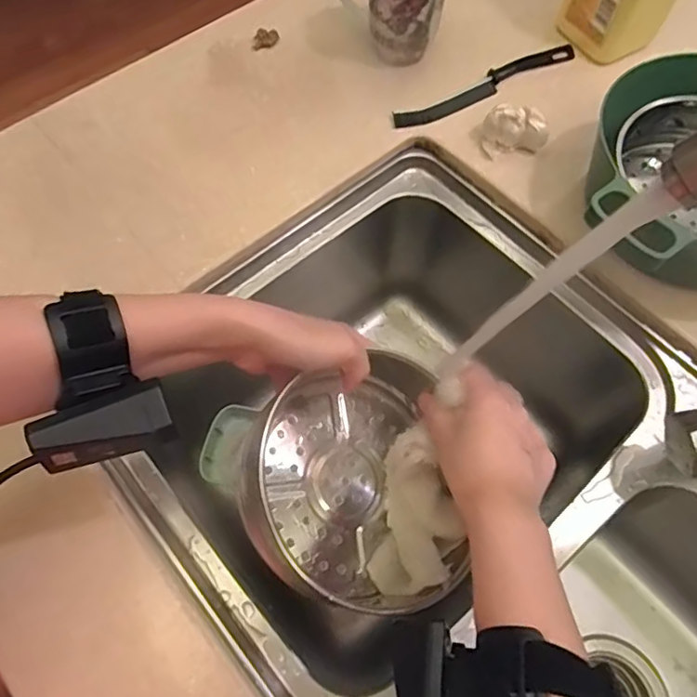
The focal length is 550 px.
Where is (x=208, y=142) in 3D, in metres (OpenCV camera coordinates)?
(-0.138, -0.204, 0.543)

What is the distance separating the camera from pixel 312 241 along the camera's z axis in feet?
1.77

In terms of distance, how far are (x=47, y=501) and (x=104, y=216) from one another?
0.26 m

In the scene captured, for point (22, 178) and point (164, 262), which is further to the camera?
point (22, 178)

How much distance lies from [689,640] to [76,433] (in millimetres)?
585

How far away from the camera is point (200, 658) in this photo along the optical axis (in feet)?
1.16

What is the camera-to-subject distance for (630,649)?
21.61 inches

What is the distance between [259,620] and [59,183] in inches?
17.48

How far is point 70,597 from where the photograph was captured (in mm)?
372

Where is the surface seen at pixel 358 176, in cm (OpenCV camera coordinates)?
(1.0, -17.2, 54.9)

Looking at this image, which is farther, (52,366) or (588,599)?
(588,599)

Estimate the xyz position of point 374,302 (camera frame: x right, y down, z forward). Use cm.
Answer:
(3.4, -5.9, 70.4)

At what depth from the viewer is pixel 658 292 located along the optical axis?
484mm

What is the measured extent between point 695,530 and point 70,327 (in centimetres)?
68.0

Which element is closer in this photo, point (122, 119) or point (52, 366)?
point (52, 366)

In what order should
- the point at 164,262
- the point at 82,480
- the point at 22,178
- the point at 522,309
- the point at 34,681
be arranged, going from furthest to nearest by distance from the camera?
the point at 22,178 > the point at 164,262 > the point at 82,480 > the point at 34,681 > the point at 522,309

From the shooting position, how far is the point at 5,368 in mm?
280

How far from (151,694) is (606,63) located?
2.369 ft

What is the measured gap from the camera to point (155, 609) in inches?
14.45

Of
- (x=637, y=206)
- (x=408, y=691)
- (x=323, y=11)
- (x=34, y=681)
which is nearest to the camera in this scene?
(x=637, y=206)

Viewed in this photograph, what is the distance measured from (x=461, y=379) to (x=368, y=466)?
0.10 m

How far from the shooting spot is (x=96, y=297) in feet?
1.00

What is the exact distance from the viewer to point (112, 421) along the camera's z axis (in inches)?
11.41
